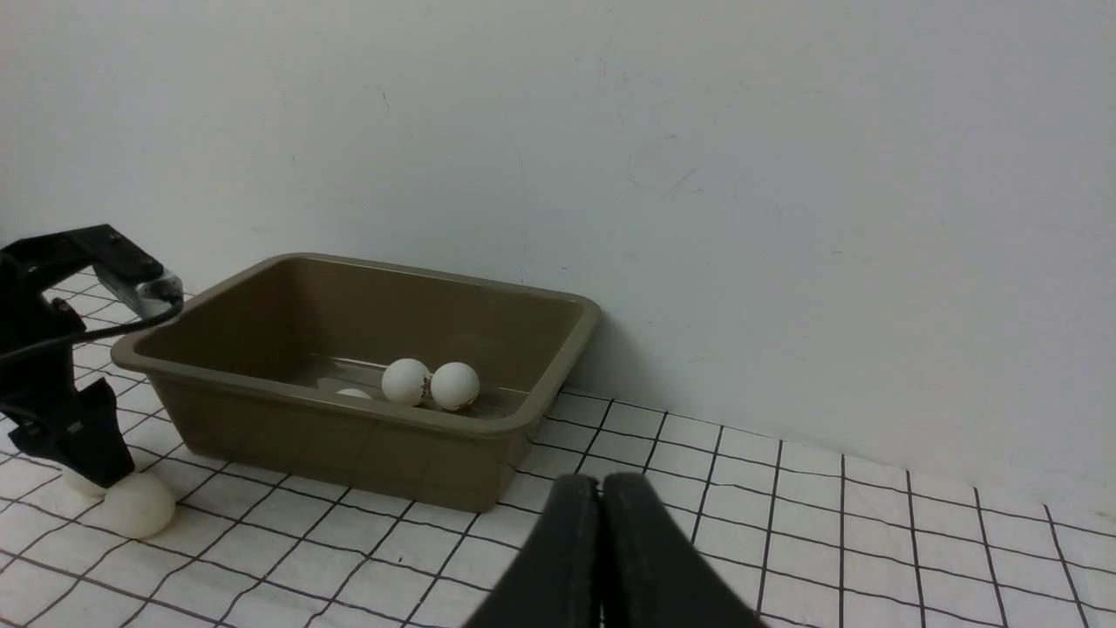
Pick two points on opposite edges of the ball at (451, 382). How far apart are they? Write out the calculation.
Real span ≈ 3.9 cm
Edges: (438, 369), (472, 403)
Apparent span = √((472 − 438)² + (403 − 369)²) = 48 px
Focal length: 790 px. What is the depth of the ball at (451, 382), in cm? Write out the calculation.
Distance = focal length × real span ÷ apparent span = 790 × 3.9 ÷ 48 = 64.2 cm
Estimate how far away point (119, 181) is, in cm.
82.5
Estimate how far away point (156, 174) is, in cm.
80.2
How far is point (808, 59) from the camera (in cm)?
53.3
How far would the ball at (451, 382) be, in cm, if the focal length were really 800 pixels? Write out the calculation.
Distance = focal length × real span ÷ apparent span = 800 × 3.9 ÷ 48 = 65.0 cm
